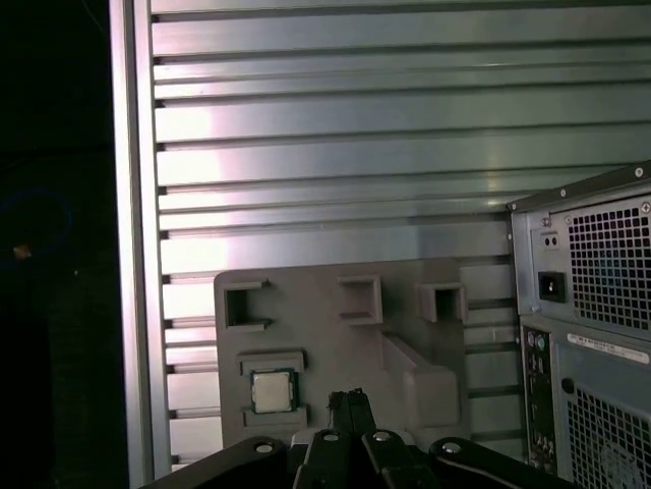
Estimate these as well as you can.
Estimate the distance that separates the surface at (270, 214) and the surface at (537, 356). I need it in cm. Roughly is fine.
around 26 cm
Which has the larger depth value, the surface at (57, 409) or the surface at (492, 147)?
the surface at (57, 409)
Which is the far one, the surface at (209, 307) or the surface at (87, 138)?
the surface at (87, 138)
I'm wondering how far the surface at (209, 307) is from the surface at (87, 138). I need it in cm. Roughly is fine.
around 109 cm
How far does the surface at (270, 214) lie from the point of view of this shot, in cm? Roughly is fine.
around 36 cm
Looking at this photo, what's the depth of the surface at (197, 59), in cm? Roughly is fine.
around 37 cm
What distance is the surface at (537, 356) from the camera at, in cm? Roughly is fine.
around 33 cm
